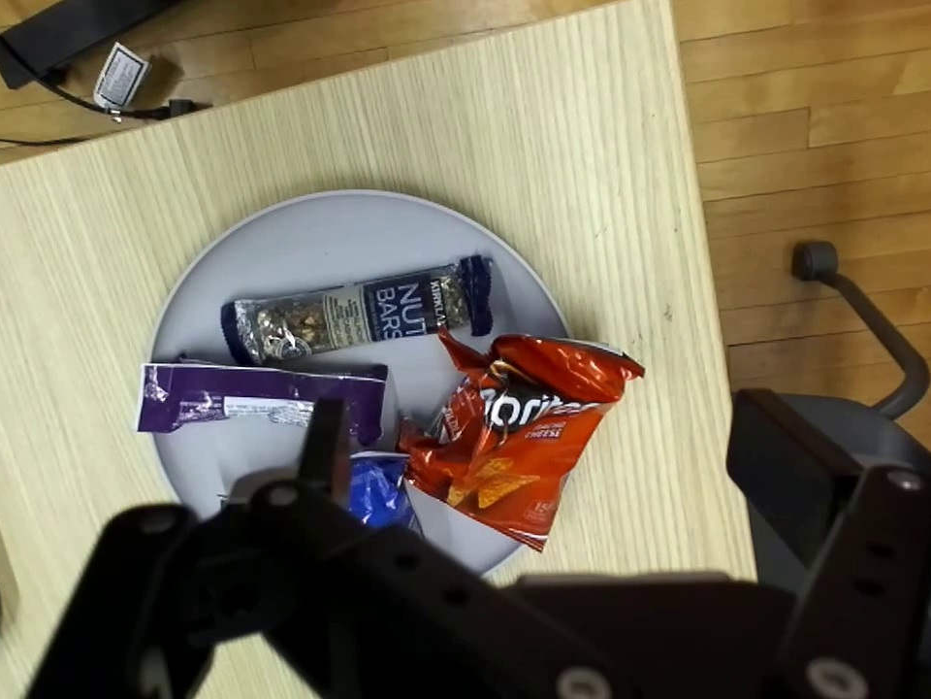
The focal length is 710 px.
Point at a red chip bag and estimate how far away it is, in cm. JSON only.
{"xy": [536, 394], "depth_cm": 35.1}
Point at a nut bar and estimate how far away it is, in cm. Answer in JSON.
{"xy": [411, 304], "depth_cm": 40.3}
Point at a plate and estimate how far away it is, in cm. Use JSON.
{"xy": [329, 239], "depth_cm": 41.5}
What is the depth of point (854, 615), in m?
0.077
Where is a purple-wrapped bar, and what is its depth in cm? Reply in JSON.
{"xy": [195, 391], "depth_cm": 41.1}
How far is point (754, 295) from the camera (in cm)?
112.4
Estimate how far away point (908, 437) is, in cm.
70.5
